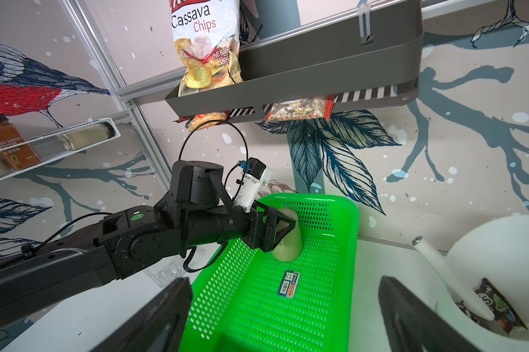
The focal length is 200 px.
Input: Is it an upward or downward move in the gripper's image to point at the green basket at (239, 318)?
Output: down
Input: The green basket at (239, 318): how far in front of the fingers, along the direction the hand points? [centimeters]
Output: 16.0 centimetres
Input: Relative to the gripper, how far over to the left or right is the green basket at (239, 318)? [centimeters]
Output: 8.4 centimetres left
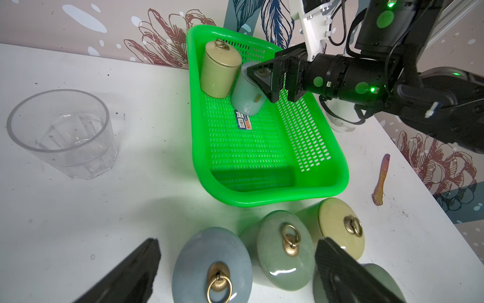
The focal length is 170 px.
Input: The green basket at (283, 161): how far in front of the fingers, along the direction the hand points? [centimeters]
Output: 26.2 centimetres
Input: Relative to the gripper, how far over to the left or right is the green basket at (283, 161)? [centimeters]
Output: 9.8 centimetres right
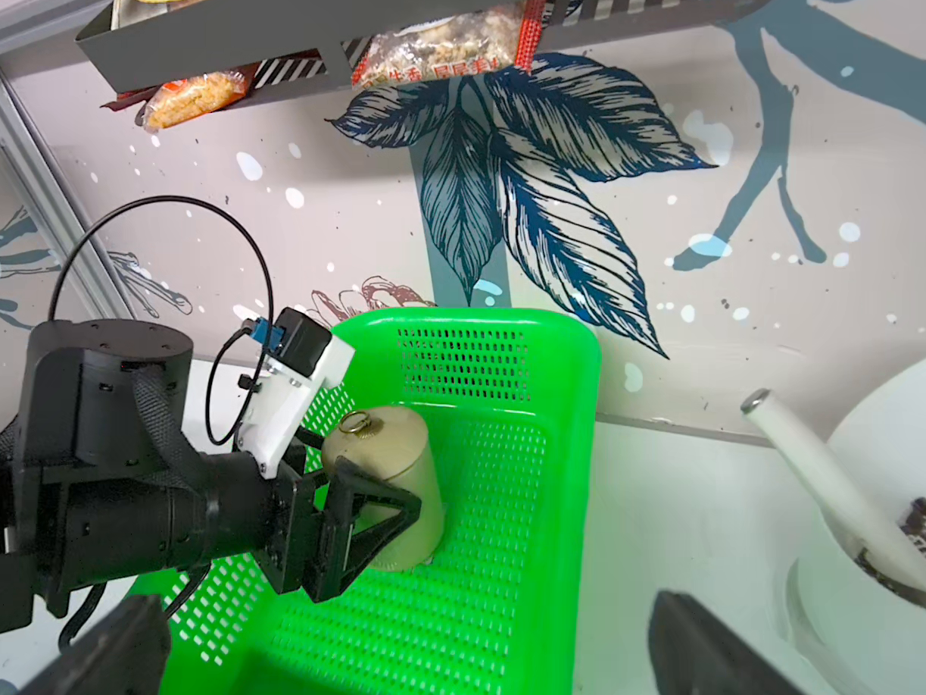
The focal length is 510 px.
Input: The green basket at (408, 681): how far in front of the fingers, along the direction the hand points? [centimeters]
Output: 14.0 centimetres
Input: Relative to the gripper, how far over to the left or right is the green basket at (408, 681)? [centimeters]
Output: 0.2 centimetres right
